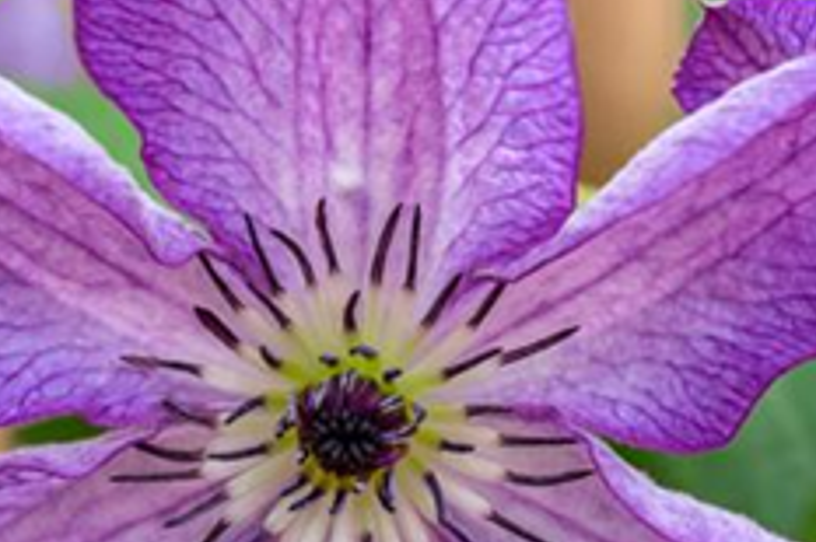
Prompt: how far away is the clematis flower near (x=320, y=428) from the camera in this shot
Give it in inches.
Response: 11.8

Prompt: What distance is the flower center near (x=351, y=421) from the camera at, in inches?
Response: 11.8

